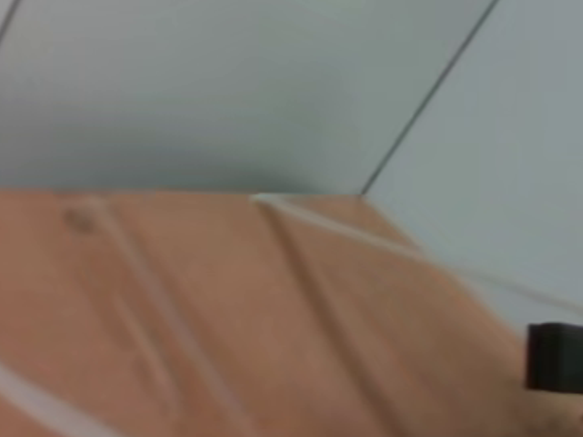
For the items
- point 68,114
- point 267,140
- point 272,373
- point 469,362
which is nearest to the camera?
point 272,373

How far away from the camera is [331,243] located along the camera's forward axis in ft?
1.31

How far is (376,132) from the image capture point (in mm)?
865

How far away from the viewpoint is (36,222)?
292 mm

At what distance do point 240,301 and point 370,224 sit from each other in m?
0.14

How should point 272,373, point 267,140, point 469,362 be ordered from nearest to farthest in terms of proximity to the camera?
point 272,373 < point 469,362 < point 267,140

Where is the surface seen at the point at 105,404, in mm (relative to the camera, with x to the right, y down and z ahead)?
(-46, 46, 241)

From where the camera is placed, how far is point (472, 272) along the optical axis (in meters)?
0.84

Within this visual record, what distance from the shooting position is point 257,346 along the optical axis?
0.993 ft

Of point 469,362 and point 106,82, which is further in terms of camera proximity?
point 106,82

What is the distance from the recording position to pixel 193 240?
337 millimetres

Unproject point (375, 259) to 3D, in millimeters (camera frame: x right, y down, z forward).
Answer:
(35, 17, 411)

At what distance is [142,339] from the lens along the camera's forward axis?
0.890ft

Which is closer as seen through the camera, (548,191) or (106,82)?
(106,82)

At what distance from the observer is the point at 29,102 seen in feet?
2.14

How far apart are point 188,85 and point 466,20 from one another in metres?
0.26

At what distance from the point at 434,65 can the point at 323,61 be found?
0.399 feet

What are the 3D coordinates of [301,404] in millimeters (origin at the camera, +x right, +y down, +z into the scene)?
(3, 54, 289)

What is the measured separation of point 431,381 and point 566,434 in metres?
0.06

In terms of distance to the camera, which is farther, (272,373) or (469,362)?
(469,362)

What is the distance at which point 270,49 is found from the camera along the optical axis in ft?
2.42

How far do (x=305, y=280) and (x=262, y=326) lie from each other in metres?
0.05

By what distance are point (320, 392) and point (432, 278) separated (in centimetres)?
13.8
